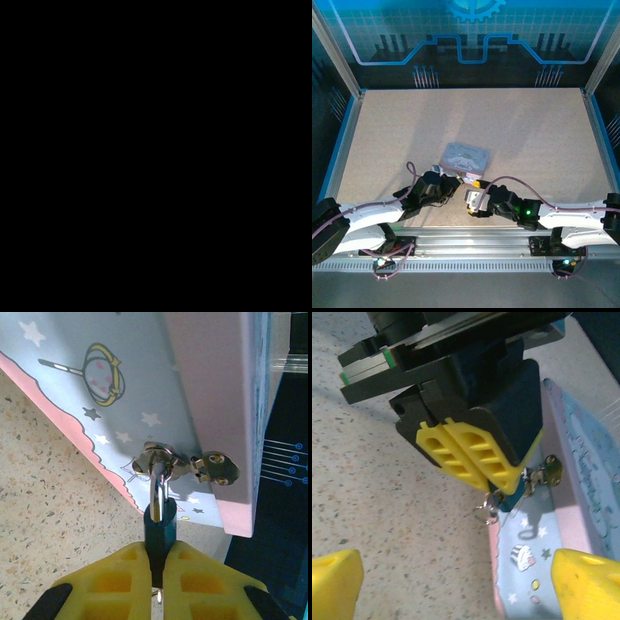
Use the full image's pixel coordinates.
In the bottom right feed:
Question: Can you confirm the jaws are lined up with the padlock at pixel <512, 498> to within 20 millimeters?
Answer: No.

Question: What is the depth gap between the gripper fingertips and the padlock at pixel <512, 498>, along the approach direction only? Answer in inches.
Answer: Roughly 2.4 inches.

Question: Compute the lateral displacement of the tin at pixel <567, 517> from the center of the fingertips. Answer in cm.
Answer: Around 6.7 centimeters right.

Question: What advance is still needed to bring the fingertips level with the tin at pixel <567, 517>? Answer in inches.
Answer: 2.1 inches more.

